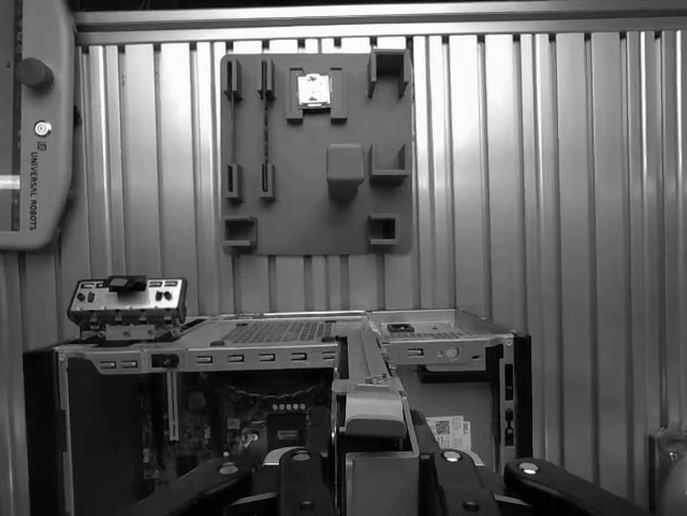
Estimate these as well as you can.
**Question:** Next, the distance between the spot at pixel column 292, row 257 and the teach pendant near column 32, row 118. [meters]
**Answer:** 0.300

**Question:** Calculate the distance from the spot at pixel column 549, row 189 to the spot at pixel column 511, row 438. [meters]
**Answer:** 0.290

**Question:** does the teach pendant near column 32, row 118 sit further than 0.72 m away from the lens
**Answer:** nope

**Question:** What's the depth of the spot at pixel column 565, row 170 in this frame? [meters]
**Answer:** 0.473

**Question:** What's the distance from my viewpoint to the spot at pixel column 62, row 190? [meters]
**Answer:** 0.434

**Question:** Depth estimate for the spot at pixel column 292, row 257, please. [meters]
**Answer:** 0.469

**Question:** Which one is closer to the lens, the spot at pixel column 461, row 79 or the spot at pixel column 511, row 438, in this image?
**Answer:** spot at pixel column 511, row 438

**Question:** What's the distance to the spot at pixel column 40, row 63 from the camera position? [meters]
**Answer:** 0.413

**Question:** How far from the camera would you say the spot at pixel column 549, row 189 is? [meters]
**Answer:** 0.473

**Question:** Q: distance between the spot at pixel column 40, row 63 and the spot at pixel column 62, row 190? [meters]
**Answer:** 0.123

